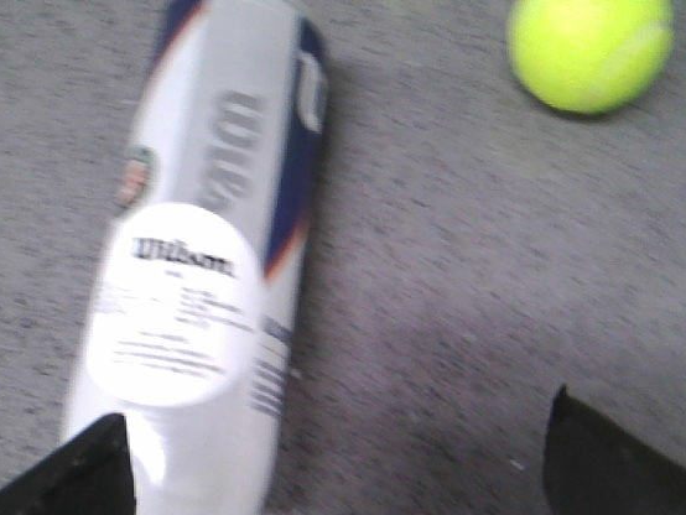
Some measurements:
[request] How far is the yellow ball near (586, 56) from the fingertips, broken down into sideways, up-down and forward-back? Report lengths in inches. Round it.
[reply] 4 inches right, 3 inches up, 7 inches forward
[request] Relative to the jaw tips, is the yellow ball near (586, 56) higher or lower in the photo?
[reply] higher
